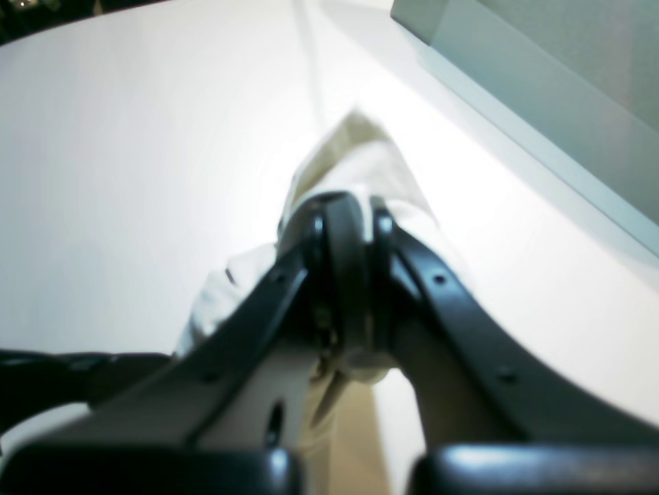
Q: Give me the range from the camera to the spot at pixel (388, 28). (Unit: cm) Roughly is fine. Tell me briefly.
A: Around 62 centimetres.
Q: What is the depth value of the spot at pixel (617, 187)? (Unit: cm) Roughly is fine. Tell me briefly.
A: Around 52 centimetres.
Q: Check if the spot at pixel (20, 204) is closer to camera than the spot at pixel (130, 51).
A: yep
Q: What's the spatial distance between the spot at pixel (438, 29) and the spot at pixel (130, 51)? (Unit: cm) Roughly is fine. Answer in a sentence.
A: I'd say 46 centimetres.
Q: Camera distance of the spot at pixel (438, 29)? (Unit: cm) Roughly is fine. Tell me briefly.
A: Approximately 60 centimetres.
Q: Camera-to-spot at pixel (294, 271) range? (Unit: cm) Roughly is fine. Tell me briefly.
A: About 9 centimetres.
